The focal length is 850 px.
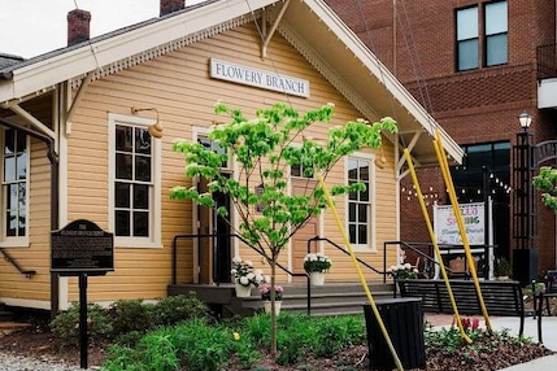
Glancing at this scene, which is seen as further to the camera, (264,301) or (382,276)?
(382,276)

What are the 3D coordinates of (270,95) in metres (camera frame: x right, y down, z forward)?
(-0.15, -1.76, 16.57)

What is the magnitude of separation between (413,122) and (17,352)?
10068mm

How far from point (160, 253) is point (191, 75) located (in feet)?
10.6

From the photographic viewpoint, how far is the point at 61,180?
1280cm

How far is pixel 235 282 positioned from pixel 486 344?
4.34 m

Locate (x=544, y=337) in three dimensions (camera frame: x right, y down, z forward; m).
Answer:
(3.97, 2.27, 12.79)

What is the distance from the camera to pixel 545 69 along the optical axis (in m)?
27.0

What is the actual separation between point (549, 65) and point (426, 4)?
191 inches

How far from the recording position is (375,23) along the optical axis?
31236 millimetres

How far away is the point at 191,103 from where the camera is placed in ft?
49.4

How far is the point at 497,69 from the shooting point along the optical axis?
2751cm

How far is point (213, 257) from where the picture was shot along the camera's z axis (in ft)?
48.0

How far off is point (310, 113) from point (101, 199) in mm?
4585

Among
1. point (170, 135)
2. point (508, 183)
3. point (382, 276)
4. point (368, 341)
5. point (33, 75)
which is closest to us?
point (368, 341)

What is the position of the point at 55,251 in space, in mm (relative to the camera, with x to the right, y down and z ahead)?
(-2660, 781, 10097)

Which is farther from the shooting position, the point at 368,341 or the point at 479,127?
the point at 479,127

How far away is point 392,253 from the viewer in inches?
753

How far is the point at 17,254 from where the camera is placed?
13544 millimetres

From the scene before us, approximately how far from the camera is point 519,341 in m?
11.0

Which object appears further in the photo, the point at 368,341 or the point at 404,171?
the point at 404,171

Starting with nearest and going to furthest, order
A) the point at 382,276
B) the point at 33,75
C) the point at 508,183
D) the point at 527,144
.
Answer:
the point at 33,75
the point at 382,276
the point at 527,144
the point at 508,183

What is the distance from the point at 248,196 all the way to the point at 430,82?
19915 mm
